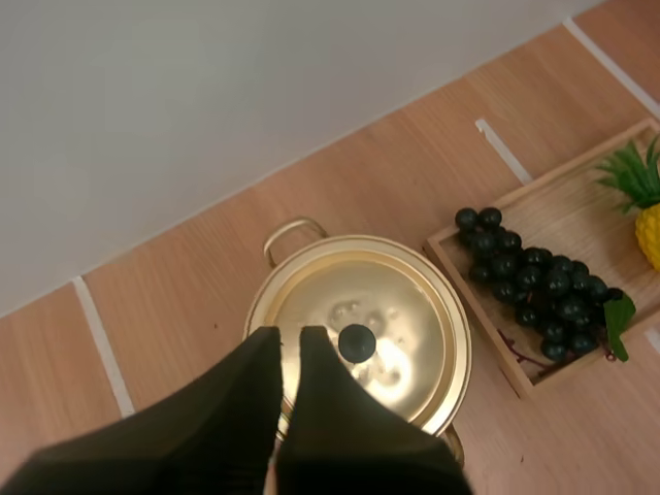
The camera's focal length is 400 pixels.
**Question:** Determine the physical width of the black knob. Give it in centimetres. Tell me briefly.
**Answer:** Approximately 2.6 cm.

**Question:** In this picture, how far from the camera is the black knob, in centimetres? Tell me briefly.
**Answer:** 27.7 cm from the camera.

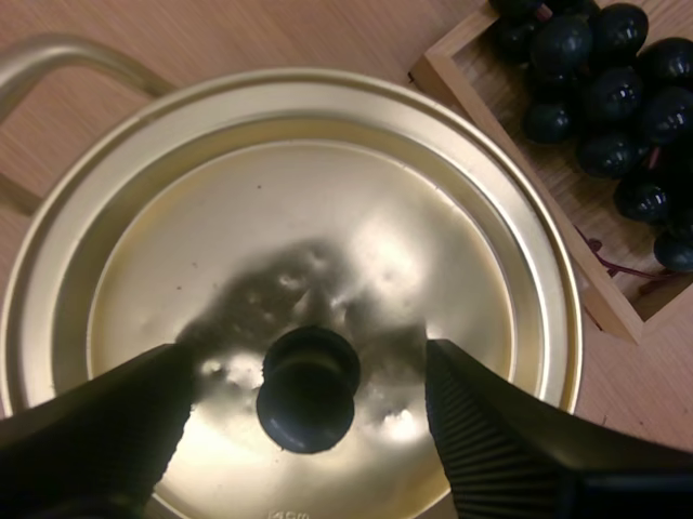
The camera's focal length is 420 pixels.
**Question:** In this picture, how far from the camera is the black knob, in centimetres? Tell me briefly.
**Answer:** 10.0 cm from the camera.

